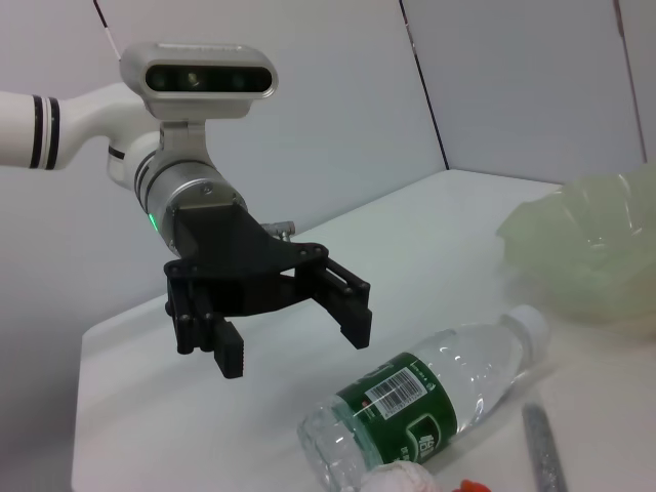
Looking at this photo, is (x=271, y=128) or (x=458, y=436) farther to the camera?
(x=271, y=128)

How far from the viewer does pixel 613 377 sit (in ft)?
1.33

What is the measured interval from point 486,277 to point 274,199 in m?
0.41

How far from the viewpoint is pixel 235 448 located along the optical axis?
476mm

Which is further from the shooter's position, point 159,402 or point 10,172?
point 10,172

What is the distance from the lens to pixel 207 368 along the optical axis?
2.040ft

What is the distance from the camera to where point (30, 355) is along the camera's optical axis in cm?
85.6

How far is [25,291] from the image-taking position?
834 mm

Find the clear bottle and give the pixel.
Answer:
(420, 394)

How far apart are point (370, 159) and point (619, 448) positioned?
0.68 m

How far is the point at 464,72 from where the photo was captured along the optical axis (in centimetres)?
85.0

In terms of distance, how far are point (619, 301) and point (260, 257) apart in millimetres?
268

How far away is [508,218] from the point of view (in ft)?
1.81

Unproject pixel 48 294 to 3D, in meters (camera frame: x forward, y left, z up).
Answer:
(0.846, 0.387, -0.064)

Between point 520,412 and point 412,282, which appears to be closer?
point 520,412

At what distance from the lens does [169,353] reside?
2.263 feet

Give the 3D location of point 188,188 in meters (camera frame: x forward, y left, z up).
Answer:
(0.392, 0.093, 0.038)

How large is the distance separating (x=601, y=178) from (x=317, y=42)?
474mm
